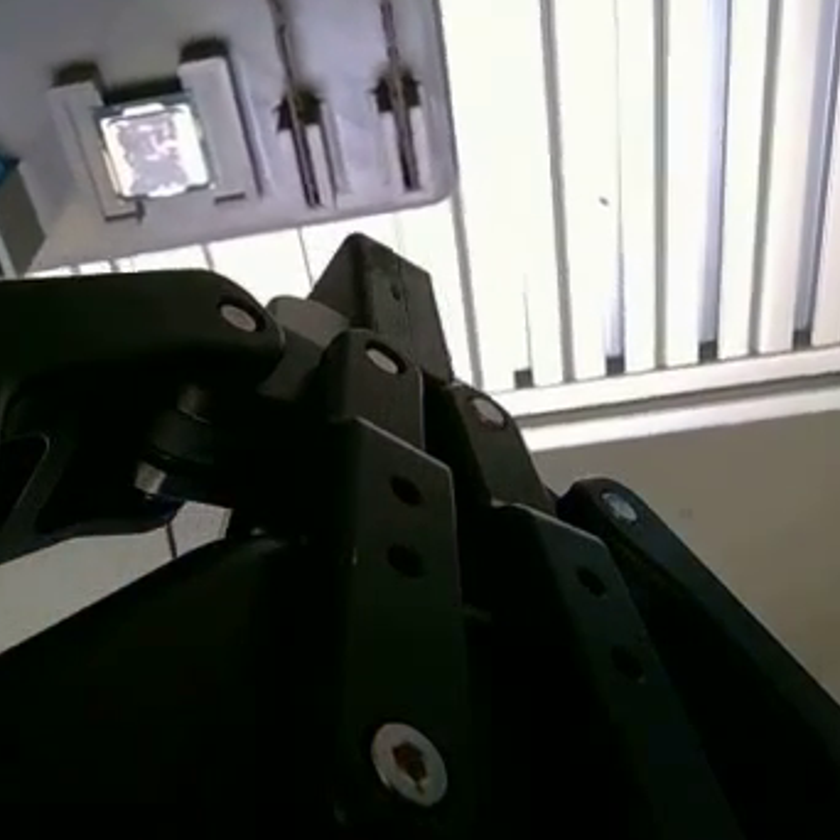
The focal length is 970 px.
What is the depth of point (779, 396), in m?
0.429
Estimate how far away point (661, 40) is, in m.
0.346
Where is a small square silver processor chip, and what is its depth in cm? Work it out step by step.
Pixel: (151, 136)
Edges: (145, 103), (164, 197)
Size in the image = sqrt((164 - 145)**2 + (197 - 103)**2) = 96 px
Physical size ~ 3.5 cm
Depth = focal length * physical size / size in the image = 970 * 3.5 / 96 = 35.4 cm
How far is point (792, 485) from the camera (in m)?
0.461
